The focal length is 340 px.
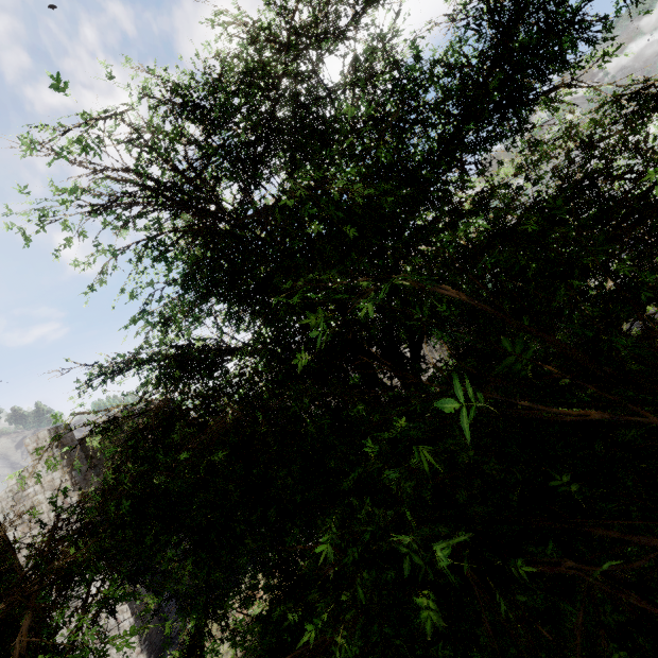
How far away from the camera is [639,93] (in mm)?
4940

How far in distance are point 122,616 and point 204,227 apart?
21.0m

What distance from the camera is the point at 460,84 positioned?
3170 mm

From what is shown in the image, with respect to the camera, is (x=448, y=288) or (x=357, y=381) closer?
(x=448, y=288)

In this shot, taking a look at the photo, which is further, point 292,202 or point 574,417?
point 292,202

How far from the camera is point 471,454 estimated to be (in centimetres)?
122

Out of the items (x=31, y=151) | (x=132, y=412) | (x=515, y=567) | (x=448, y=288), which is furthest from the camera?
(x=132, y=412)

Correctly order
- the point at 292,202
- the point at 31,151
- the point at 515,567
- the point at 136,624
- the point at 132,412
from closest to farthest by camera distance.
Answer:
the point at 515,567 → the point at 31,151 → the point at 292,202 → the point at 132,412 → the point at 136,624

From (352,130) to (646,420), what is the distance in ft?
13.0

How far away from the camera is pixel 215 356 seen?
6327 mm

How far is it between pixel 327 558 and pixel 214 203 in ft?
8.51

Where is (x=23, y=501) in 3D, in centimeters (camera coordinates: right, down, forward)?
(-1479, 836, 1658)

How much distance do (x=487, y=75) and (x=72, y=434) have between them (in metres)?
21.8

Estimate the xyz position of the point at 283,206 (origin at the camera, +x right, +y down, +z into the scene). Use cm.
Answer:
(-40, -109, 303)

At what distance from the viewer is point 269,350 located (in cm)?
530

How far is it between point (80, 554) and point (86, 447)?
65.9 ft

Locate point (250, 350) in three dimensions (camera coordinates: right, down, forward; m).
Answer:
(-1.36, 0.38, 5.94)

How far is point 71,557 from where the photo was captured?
226 cm

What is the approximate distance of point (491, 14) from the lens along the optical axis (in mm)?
2681

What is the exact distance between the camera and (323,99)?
4.00 meters

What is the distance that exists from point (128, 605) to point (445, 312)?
21804 millimetres

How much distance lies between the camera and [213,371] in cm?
640

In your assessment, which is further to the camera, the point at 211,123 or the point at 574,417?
the point at 211,123
